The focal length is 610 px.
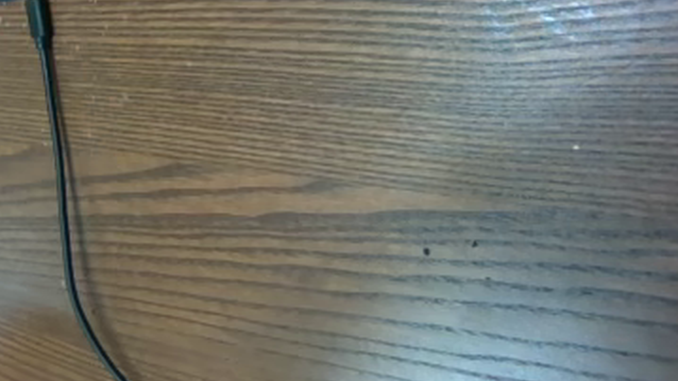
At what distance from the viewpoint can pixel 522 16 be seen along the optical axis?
0.212 meters

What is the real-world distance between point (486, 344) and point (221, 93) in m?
0.147

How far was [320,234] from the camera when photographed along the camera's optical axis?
261mm

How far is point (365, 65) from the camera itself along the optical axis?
0.777ft

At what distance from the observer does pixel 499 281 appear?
0.235m

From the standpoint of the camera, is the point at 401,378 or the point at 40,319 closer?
the point at 401,378

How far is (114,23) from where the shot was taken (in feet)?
0.919

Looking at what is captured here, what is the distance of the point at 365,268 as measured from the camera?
256 millimetres

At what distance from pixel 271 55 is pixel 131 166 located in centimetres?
9.8

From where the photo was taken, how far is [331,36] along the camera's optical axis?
23.9cm

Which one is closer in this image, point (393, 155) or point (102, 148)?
point (393, 155)

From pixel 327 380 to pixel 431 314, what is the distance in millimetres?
61

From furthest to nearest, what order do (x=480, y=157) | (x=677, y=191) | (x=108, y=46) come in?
(x=108, y=46) → (x=480, y=157) → (x=677, y=191)

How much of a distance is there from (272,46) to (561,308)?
5.72 inches

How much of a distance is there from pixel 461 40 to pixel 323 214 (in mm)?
87

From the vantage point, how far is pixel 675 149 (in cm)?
20.5

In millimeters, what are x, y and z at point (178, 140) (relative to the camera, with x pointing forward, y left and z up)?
(280, 75, 24)

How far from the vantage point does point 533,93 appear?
8.51 inches

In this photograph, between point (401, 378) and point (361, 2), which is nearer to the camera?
point (361, 2)

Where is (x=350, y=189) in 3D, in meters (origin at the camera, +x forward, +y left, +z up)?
(0.251, -0.004, 0.000)

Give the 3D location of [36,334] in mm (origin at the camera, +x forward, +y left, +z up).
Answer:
(361, 190, -92)

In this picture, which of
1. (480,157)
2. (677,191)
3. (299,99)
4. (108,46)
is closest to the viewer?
(677,191)

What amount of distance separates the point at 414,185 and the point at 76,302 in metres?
0.203
